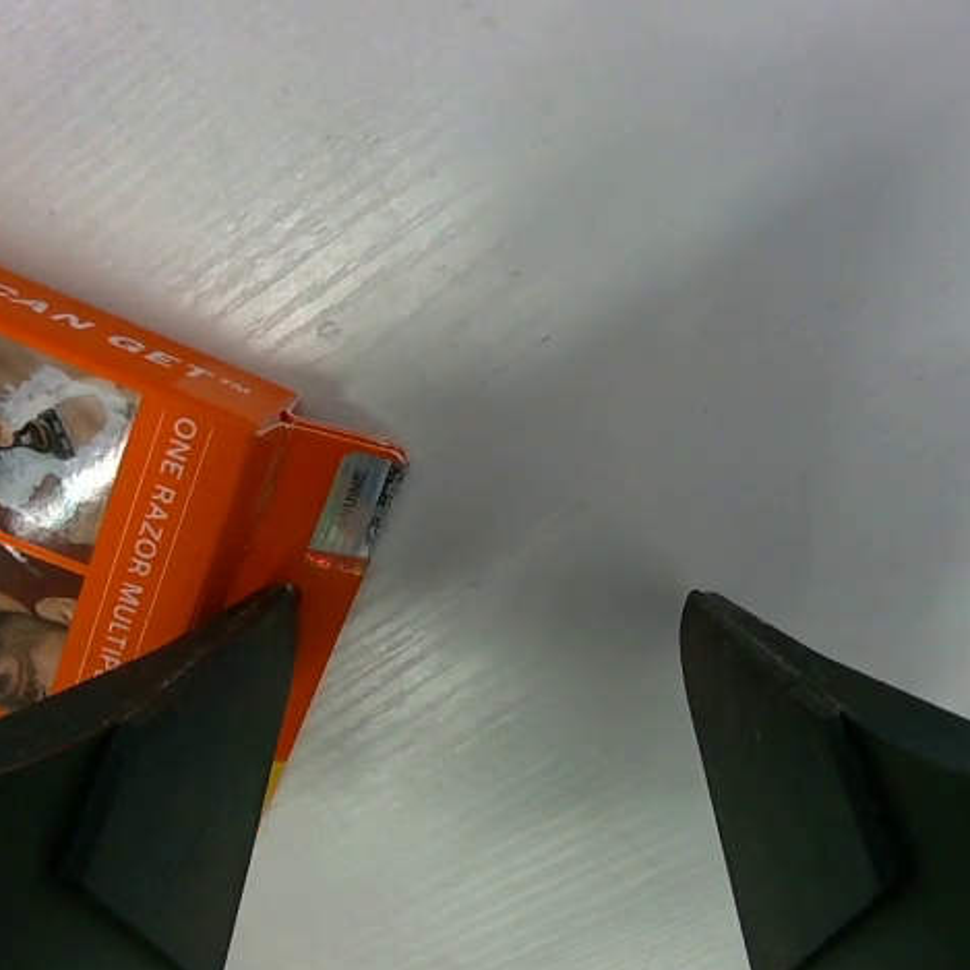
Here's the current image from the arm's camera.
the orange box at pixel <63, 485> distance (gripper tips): 0.070 metres
